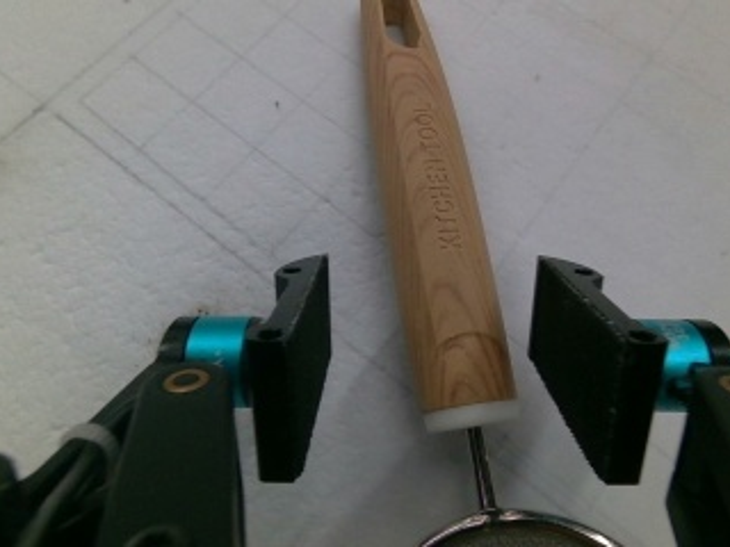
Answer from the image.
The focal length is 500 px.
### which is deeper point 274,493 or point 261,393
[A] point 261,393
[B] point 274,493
[B] point 274,493

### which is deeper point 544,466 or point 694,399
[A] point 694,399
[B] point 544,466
[B] point 544,466

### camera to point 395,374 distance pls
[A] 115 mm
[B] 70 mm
[A] 115 mm

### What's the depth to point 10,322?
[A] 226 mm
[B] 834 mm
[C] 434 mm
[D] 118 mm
[D] 118 mm

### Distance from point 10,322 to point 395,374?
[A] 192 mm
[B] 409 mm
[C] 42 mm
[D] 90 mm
[D] 90 mm

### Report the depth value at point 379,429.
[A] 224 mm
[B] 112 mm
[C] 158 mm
[B] 112 mm

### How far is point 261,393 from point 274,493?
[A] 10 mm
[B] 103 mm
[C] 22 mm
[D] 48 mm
[D] 48 mm

